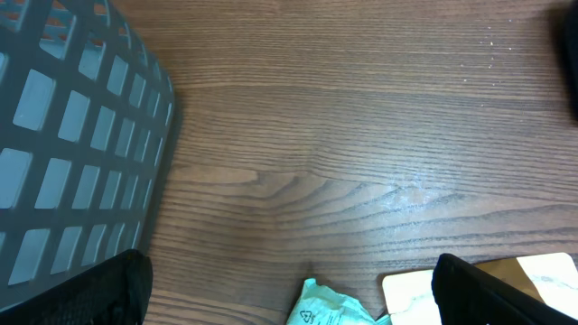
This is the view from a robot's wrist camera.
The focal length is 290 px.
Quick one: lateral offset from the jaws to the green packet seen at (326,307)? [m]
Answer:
0.030 meters to the right, approximately.
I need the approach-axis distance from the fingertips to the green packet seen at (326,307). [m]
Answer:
About 0.089 meters, forward only.
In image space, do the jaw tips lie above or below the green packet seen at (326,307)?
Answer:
In the picture, the jaw tips are above the green packet seen at (326,307).
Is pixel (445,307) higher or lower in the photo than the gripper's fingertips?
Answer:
In the photo, pixel (445,307) appears lower than the gripper's fingertips.
